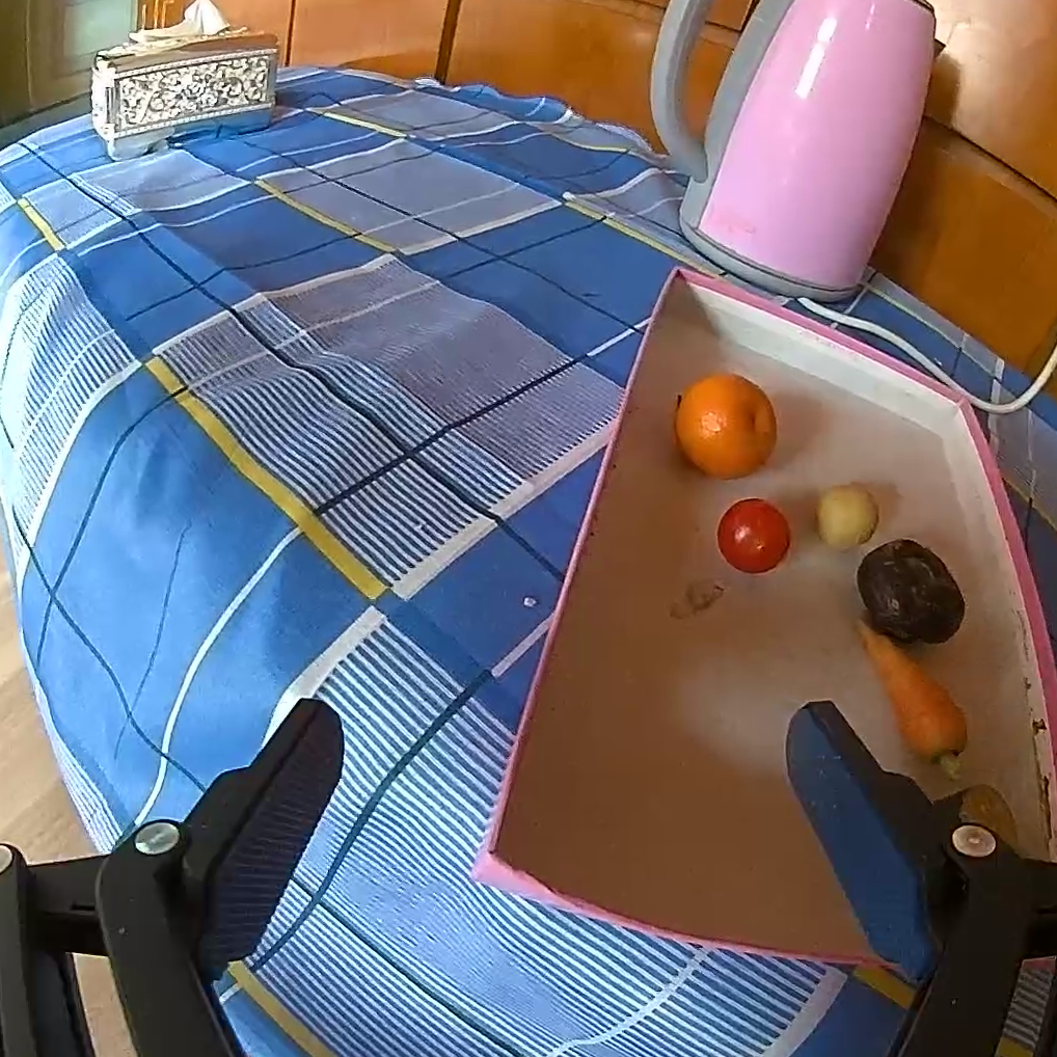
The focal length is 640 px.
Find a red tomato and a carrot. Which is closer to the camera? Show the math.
Red tomato: at (755, 534), depth ≈ 20.7 cm
Carrot: at (915, 703), depth ≈ 18.0 cm
Compare the depths: 18.0 < 20.7
Closer to the camera: carrot
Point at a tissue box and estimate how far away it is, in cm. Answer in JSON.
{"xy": [183, 80], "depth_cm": 37.1}
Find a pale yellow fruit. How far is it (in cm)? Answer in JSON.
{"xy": [846, 515], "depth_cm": 22.7}
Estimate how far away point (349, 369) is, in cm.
24.4
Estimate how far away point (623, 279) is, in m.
0.359
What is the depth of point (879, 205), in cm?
35.7
